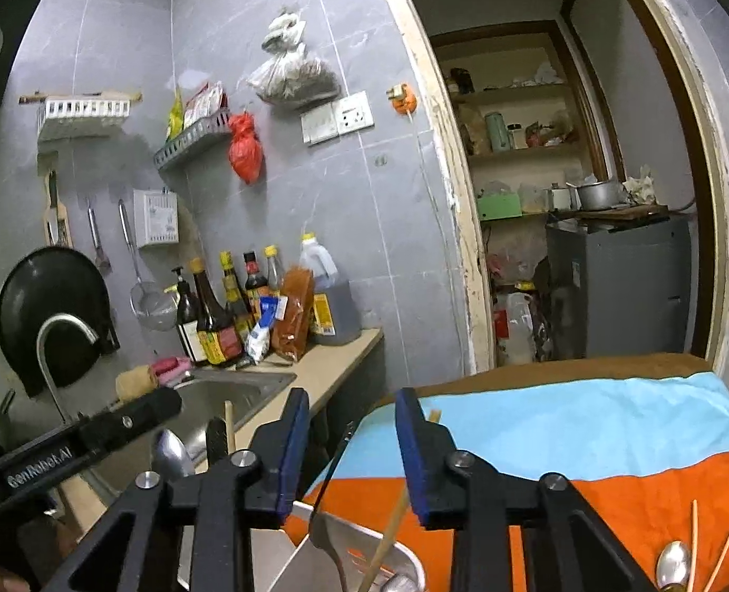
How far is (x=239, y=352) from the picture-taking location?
2.425 feet

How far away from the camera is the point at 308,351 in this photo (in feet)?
2.363

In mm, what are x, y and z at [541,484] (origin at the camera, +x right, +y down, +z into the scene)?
(49, 50, 67)

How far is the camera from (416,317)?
738 mm

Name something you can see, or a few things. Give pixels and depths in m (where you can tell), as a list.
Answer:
- chopstick [378,565]
- cloth [610,433]: 0.248 m
- fork [328,531]: 0.131 m

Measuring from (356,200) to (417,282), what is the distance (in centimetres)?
23.0

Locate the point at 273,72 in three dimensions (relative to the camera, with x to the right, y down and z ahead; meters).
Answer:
(-0.195, -0.510, 0.585)

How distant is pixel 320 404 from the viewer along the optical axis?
501 mm

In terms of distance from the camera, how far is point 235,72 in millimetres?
715

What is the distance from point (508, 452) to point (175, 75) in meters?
1.325

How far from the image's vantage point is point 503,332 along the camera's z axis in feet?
4.974

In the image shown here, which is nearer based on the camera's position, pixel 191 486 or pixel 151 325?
pixel 191 486

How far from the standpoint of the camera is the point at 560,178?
1.620 metres

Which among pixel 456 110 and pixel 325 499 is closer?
pixel 325 499

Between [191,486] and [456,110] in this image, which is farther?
[456,110]

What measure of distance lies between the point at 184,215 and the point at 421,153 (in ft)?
2.270

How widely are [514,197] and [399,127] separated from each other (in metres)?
1.231

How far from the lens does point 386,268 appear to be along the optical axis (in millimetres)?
732
